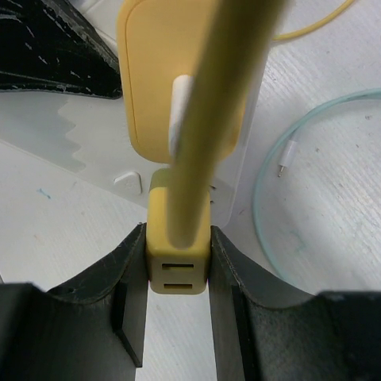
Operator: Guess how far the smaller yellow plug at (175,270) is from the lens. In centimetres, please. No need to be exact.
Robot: approximately 12 centimetres
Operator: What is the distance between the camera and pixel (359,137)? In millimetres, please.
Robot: approximately 174 millimetres
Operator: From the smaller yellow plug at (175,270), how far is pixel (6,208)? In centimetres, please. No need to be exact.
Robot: approximately 22 centimetres
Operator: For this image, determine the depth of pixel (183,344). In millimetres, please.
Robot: approximately 202 millimetres
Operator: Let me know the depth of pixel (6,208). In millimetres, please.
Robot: approximately 267 millimetres
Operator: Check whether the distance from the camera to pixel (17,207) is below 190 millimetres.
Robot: no
